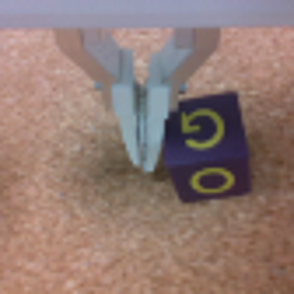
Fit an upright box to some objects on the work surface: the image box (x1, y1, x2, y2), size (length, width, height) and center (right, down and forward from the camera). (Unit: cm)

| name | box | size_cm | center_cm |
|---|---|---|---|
| purple cube | [164, 91, 252, 203] | [3.3, 3.2, 4.0] | [2.8, 0.3, 16.7] |

